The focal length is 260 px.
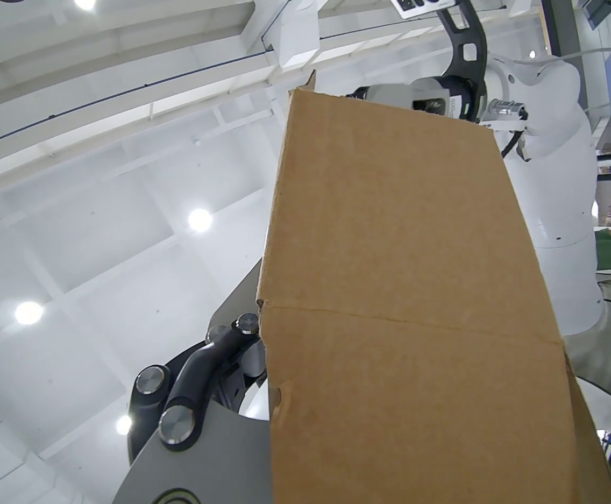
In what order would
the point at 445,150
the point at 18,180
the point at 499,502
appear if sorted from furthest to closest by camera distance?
the point at 18,180
the point at 445,150
the point at 499,502

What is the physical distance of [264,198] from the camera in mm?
3536

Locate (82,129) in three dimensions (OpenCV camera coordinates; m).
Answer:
(-2.245, -1.229, 2.293)

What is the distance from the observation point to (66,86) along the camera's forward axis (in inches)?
87.58

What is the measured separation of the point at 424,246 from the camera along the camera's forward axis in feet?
0.228

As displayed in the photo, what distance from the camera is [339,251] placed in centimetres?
6.6

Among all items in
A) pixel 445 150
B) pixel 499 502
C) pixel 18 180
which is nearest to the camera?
pixel 499 502

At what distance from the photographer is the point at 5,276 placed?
2449 mm

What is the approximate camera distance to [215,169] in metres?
3.253

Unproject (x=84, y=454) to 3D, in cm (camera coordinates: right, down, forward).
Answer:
(-298.2, 274.6, 304.1)

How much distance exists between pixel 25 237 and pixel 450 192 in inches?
157.59

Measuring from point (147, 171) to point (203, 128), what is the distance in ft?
2.841

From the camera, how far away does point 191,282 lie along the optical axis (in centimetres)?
334.2

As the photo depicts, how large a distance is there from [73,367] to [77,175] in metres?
2.351

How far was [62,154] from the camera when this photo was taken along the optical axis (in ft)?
8.074

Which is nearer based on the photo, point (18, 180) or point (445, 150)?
point (445, 150)

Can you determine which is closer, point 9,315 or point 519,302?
point 519,302

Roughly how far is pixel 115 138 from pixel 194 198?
1.059m

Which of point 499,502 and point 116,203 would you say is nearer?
point 499,502

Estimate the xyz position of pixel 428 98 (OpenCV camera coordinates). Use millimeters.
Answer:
(98, -124, 206)

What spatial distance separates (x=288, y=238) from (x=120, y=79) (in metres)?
3.615

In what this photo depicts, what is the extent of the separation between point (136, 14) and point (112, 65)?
573 millimetres

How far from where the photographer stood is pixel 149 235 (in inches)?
120.59
